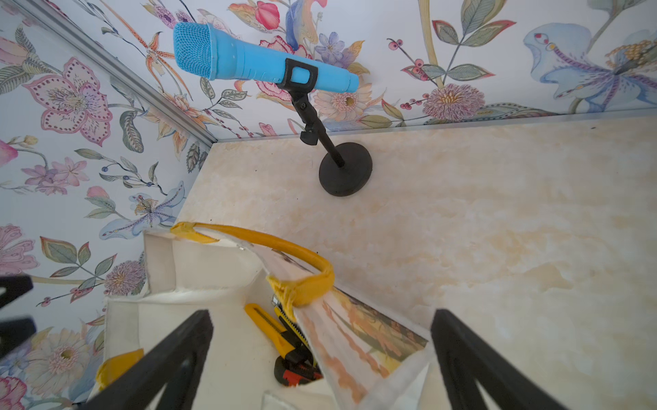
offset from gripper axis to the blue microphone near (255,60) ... 7 centimetres left and 10 centimetres up.
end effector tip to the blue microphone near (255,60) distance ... 26 centimetres.
